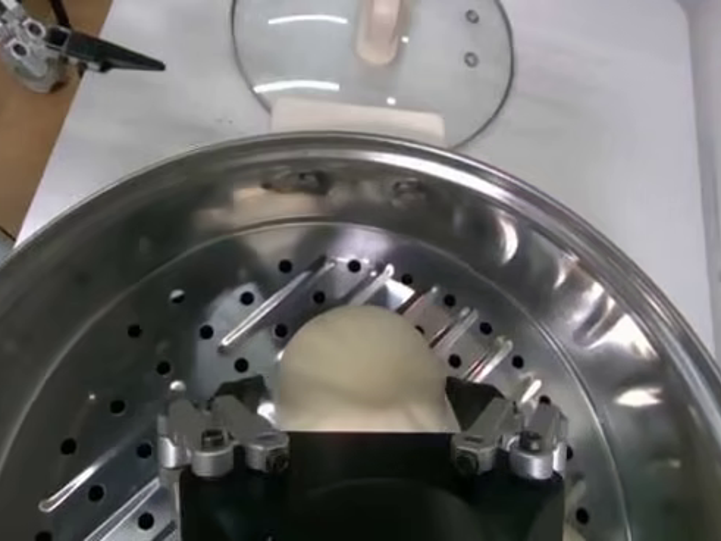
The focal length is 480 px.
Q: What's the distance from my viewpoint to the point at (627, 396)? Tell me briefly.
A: It's about 0.206 m away.
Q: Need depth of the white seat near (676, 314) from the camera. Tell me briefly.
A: I can't find the white seat in this picture.
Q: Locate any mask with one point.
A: I can't spot any mask.
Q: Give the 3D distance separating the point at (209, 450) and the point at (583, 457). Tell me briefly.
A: It comes to 0.173 m.
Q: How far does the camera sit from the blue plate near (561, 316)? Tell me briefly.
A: This photo doesn't show any blue plate.
